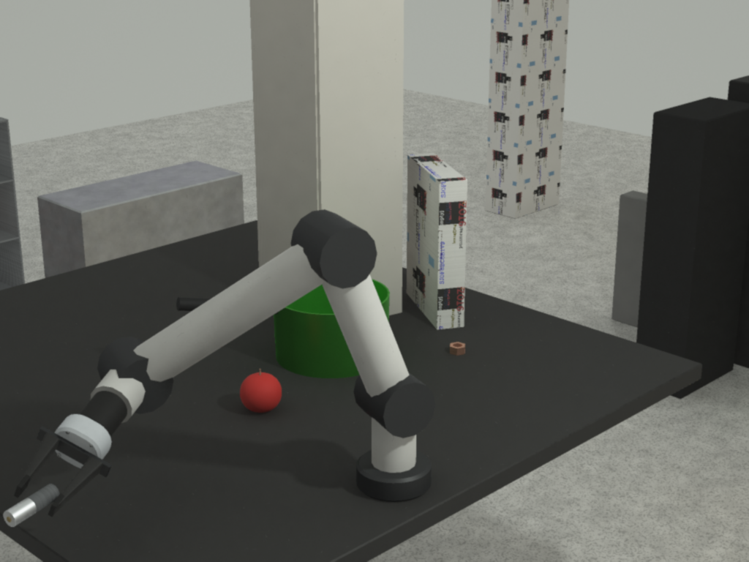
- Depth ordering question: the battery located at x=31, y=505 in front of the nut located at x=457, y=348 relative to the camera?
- yes
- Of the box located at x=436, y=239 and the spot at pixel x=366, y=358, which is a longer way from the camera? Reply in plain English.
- The box located at x=436, y=239 is the more distant one.
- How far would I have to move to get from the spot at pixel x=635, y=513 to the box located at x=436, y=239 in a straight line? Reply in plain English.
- Close to 4.1 ft.
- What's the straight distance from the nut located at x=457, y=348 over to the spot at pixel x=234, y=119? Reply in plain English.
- Looks like 17.7 ft.
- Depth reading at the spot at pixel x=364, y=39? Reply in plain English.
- Somewhere near 7.1 ft.
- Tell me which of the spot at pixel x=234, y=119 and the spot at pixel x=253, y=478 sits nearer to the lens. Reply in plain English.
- The closer one is the spot at pixel x=253, y=478.
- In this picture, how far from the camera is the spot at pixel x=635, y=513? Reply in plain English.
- Looks like 10.4 ft.
